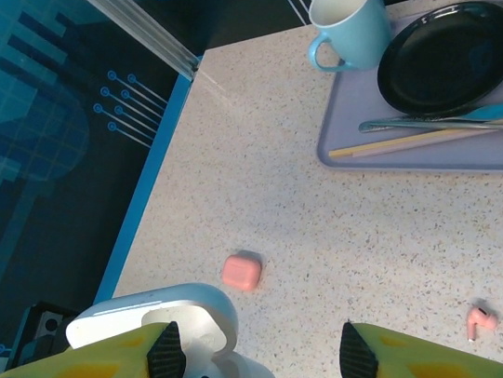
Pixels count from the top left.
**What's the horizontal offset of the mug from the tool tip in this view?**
right 0.121 m

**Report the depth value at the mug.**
about 0.434 m

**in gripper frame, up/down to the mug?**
up 0.065 m

